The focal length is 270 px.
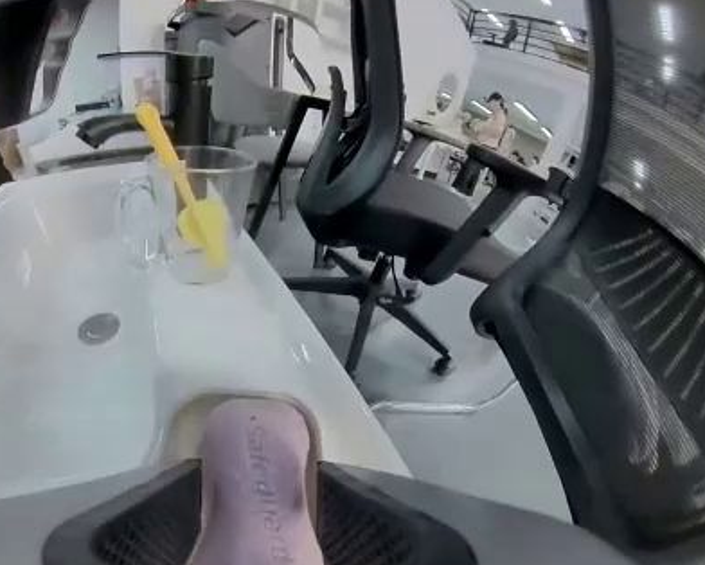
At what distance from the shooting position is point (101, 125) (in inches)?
5.92

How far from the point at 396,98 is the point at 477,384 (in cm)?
90.5

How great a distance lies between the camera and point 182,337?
6.28 inches

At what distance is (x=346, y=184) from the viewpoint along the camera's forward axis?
51.9cm

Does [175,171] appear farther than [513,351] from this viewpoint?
No

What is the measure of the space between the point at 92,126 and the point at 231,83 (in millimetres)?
753

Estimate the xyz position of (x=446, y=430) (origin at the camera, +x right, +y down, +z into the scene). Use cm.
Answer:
(30.8, 42.8, 77.1)

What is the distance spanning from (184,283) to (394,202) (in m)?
0.49

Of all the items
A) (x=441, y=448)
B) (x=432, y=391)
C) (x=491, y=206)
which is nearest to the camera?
(x=491, y=206)

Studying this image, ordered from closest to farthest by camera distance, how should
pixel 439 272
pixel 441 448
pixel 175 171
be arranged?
1. pixel 175 171
2. pixel 439 272
3. pixel 441 448

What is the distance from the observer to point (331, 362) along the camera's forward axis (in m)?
0.18

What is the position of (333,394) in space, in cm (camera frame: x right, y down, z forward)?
(-0.9, 6.9, 16.1)

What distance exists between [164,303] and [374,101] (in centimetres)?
48.8

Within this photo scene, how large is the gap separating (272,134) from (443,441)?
48.54 inches

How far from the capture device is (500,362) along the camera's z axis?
42.67 inches

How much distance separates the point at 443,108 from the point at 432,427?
156.74 inches

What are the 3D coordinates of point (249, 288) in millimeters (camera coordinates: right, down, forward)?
(-84, 4, 213)

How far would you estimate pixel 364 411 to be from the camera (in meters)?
0.16

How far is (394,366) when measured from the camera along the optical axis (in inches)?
34.93

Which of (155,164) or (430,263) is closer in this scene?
(155,164)

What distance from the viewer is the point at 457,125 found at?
351.2cm

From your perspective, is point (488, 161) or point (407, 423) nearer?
point (488, 161)

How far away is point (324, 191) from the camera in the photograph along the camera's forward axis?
0.57m
